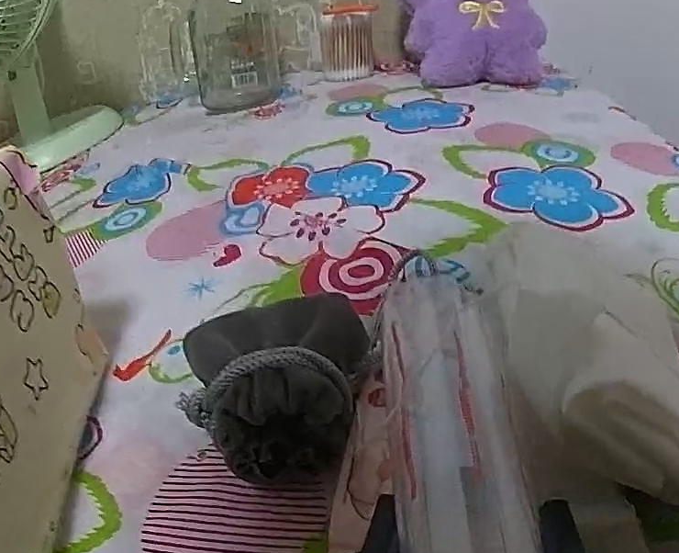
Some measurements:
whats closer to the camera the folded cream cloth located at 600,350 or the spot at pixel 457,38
The folded cream cloth located at 600,350 is nearer the lens.
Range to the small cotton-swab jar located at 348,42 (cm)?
Approximately 55.8 centimetres.
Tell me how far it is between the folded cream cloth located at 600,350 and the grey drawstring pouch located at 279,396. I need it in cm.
The distance is about 8.1 centimetres.
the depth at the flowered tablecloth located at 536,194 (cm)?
It's 29.7 centimetres away.
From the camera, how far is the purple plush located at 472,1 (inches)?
Estimated at 19.3 inches.
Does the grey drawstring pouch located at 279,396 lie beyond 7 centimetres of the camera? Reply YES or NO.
YES
